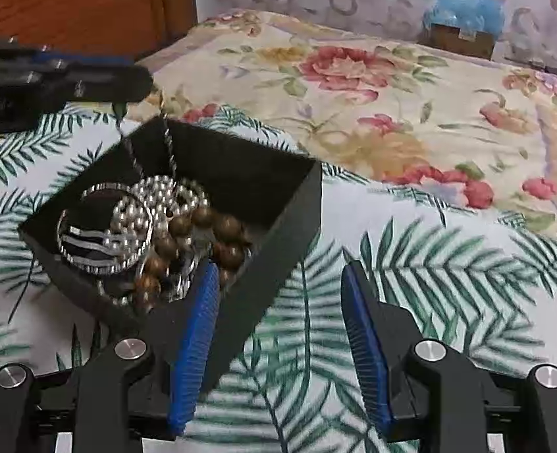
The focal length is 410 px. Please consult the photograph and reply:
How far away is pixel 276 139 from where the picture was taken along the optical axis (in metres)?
0.763

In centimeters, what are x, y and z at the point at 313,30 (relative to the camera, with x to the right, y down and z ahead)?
(12.1, -66.3, 126.8)

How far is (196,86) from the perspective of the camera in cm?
97.7

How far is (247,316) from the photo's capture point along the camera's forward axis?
0.651 feet

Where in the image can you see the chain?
(169, 150)

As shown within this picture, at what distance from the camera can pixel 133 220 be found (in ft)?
0.843

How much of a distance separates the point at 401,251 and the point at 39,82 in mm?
215

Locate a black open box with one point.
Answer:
(282, 215)

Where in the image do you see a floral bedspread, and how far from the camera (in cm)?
[401,103], 93.8 cm

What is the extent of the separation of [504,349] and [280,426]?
0.410ft

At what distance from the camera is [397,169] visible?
741mm

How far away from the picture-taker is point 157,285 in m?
0.201

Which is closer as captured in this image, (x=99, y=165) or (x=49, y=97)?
(x=49, y=97)

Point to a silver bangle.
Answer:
[103,239]

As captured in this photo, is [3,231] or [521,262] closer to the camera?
[521,262]

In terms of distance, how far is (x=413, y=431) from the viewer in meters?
0.071

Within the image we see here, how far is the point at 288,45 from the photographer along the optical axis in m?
1.190

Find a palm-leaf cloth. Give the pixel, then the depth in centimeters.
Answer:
(479, 289), 22.0 centimeters

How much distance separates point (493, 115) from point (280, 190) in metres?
0.884

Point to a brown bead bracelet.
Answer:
(215,235)

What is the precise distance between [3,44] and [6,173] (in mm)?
227

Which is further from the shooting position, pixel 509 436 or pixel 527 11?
pixel 527 11

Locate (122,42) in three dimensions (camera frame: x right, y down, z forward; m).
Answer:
(-0.492, -0.561, 1.108)
